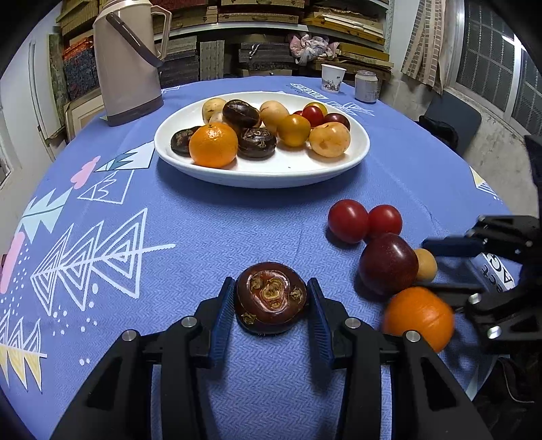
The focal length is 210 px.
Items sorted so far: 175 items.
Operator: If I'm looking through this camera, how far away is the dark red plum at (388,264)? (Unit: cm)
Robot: 10.6
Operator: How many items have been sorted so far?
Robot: So far, 175 items have been sorted.
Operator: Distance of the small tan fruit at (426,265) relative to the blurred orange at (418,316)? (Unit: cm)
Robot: 5.4
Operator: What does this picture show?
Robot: Black robotic fingers hold a round dark brown object above a patterned table, with loose fruit and a filled white dish nearby.
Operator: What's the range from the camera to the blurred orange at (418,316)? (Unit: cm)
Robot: 8.0
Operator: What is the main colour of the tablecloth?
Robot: Blue
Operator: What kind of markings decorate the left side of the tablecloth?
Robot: It has white line-drawn triangles and other angular shapes.
